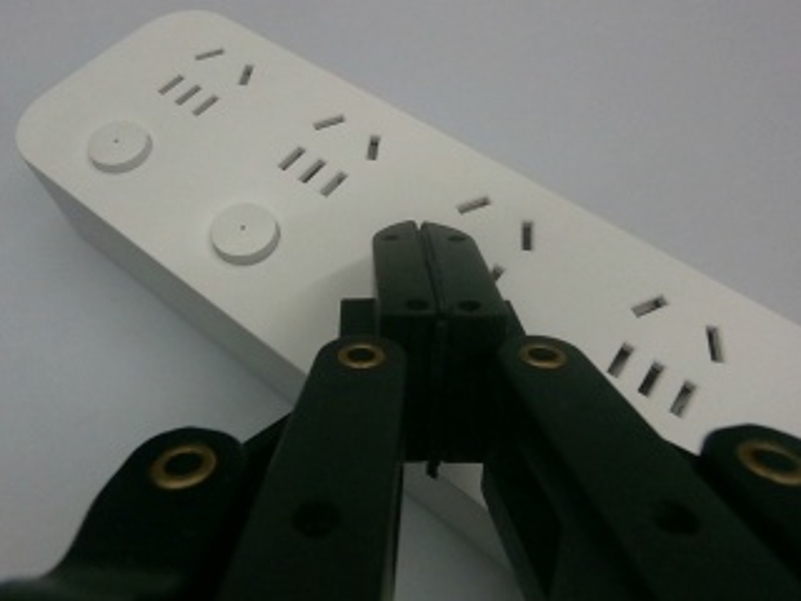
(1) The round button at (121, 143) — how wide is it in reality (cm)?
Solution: 1.3 cm
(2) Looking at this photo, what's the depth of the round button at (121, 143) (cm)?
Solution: 12.7 cm
